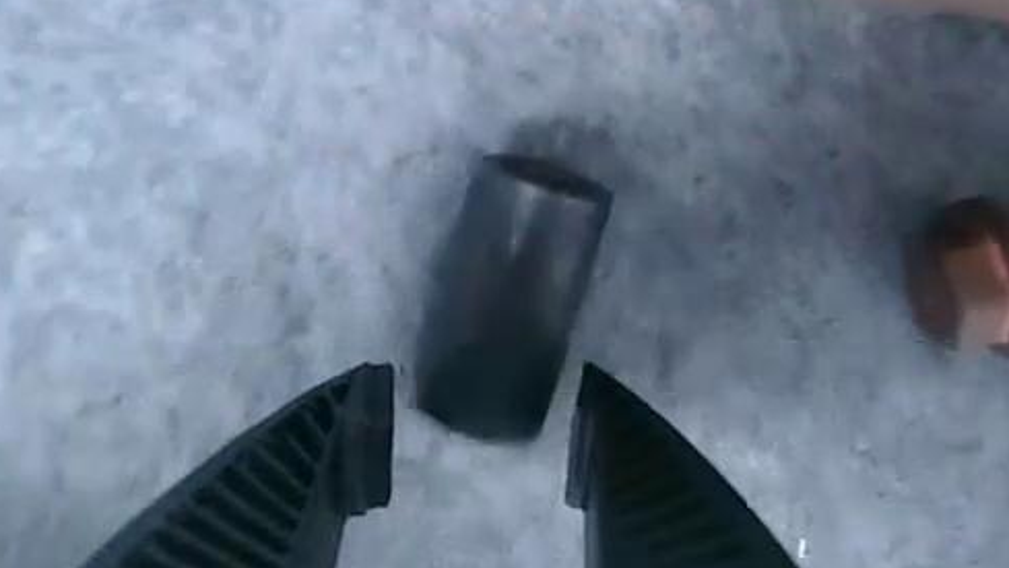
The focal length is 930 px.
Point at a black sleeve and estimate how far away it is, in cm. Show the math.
Position in the image: (508, 290)
Edges: (460, 433), (546, 159)
Size in the image = √((546 - 460)² + (433 - 159)²) = 287 px
Actual size ≈ 3.7 cm
Distance = focal length · actual size / size in the image = 930 · 3.7 / 287 = 12.0 cm
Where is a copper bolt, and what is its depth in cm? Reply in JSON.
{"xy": [987, 275], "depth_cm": 10.8}
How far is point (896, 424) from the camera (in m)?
0.128
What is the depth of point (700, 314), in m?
0.126
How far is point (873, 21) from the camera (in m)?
0.114
